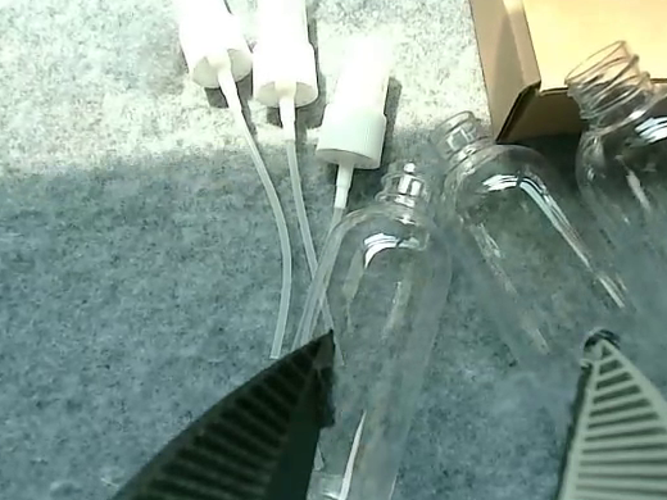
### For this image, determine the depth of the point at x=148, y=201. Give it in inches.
8.6 inches

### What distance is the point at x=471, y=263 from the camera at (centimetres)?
20.0 centimetres

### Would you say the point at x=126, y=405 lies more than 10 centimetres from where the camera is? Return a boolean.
True

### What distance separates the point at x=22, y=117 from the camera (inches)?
8.9 inches

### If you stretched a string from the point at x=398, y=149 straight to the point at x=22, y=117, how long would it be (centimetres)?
14.4 centimetres

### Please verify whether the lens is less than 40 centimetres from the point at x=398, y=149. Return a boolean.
True

